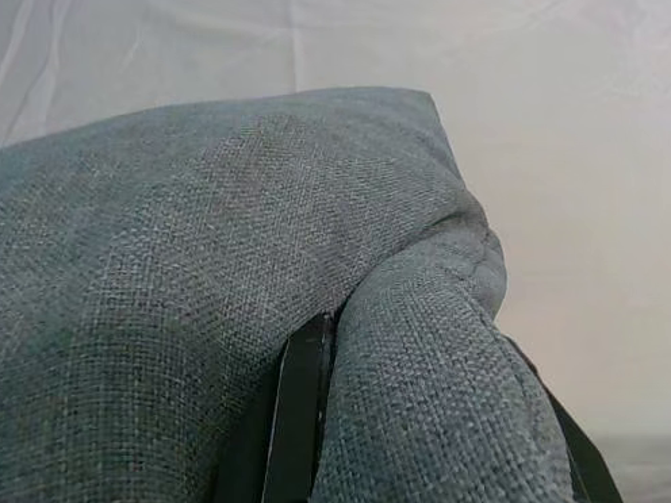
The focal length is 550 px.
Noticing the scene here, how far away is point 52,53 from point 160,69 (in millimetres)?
122

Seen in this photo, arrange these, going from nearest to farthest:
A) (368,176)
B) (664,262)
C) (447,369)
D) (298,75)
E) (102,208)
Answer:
(447,369) → (102,208) → (368,176) → (664,262) → (298,75)

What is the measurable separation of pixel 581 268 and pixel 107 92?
392 millimetres

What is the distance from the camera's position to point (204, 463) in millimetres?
73

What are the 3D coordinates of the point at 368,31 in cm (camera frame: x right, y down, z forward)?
(2.7, -18.0, 45.2)

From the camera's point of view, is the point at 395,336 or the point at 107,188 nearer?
the point at 395,336

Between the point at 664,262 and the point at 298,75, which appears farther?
the point at 298,75

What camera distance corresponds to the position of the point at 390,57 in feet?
1.412

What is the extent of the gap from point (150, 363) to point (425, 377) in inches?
1.42

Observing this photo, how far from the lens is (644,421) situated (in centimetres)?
26.0

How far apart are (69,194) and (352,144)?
0.208 ft

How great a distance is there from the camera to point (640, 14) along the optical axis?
0.408m

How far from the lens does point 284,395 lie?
74 mm

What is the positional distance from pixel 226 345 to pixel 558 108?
13.85 inches

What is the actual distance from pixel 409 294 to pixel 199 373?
3.4 cm

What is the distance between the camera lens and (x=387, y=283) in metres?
0.097

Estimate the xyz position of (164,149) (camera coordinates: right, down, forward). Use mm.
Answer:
(-34, -20, 110)

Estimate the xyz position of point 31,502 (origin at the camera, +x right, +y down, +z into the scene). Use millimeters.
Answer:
(-36, 30, 65)

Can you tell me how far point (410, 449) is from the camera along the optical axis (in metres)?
0.060

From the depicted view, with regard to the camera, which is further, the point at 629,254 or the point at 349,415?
the point at 629,254

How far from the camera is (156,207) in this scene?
91mm

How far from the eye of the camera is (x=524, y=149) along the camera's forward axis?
1.171 feet

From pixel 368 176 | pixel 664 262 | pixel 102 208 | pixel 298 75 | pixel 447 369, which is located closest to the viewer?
pixel 447 369
